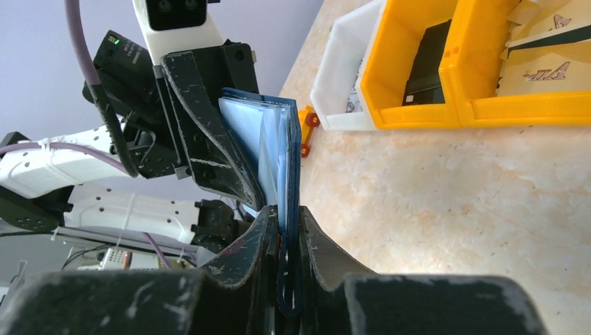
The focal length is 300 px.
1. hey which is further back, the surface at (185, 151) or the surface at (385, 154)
the surface at (385, 154)
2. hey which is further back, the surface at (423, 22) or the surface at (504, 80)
the surface at (423, 22)
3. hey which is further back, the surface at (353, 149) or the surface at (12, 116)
the surface at (12, 116)
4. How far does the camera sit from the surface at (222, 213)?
56 cm
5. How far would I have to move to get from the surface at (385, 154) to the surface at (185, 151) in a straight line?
29 cm
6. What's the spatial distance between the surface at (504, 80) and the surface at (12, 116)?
87 cm
